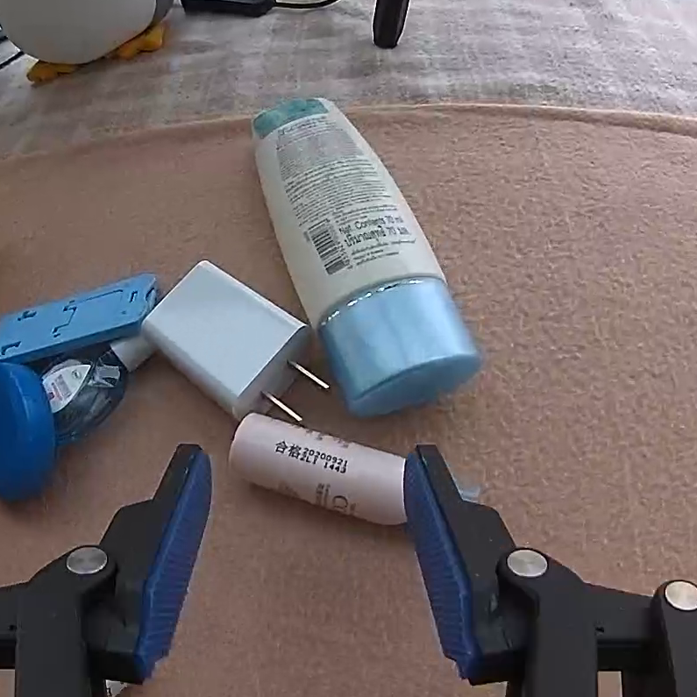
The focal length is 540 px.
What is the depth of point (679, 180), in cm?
18.9
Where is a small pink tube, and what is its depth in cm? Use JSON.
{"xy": [316, 469], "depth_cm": 14.3}
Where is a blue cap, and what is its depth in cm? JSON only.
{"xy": [401, 347], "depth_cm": 14.7}
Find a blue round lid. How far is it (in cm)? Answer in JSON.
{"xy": [10, 430], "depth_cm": 15.7}
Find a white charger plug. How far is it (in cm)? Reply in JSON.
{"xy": [224, 351], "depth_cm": 16.2}
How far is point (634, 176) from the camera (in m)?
0.194
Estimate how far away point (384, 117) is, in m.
0.231
